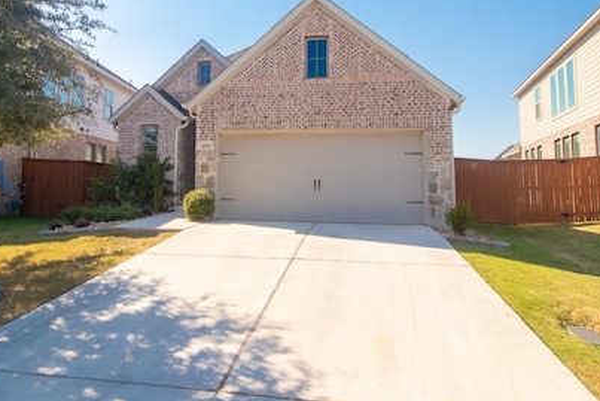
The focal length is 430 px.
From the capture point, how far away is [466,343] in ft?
14.2

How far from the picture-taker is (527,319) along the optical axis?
4977mm

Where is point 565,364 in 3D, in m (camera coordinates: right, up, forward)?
(2.25, -1.38, 3.96)

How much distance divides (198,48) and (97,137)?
24.3 ft

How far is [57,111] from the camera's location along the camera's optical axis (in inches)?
221

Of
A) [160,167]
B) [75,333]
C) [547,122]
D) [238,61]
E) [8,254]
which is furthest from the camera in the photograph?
[547,122]

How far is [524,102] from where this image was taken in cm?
2373

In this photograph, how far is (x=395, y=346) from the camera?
4.21 metres

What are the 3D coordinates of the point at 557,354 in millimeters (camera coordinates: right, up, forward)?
(2302, -1356, 4156)

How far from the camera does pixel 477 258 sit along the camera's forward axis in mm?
7803

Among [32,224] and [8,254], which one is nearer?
[8,254]

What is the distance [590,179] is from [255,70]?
1090 cm

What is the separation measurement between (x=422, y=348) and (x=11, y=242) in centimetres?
915

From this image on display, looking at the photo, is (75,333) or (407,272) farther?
(407,272)

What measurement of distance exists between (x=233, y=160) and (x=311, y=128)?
8.09 ft

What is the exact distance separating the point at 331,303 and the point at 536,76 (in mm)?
21002

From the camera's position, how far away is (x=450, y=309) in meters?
5.18

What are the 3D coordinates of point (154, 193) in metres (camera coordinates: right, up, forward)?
(-5.06, 0.29, 14.55)

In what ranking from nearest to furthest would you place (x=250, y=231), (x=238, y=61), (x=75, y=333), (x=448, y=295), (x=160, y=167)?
1. (x=75, y=333)
2. (x=448, y=295)
3. (x=250, y=231)
4. (x=238, y=61)
5. (x=160, y=167)

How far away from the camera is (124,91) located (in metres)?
22.7

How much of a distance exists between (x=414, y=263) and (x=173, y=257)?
4.02 m

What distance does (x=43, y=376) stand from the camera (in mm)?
3556
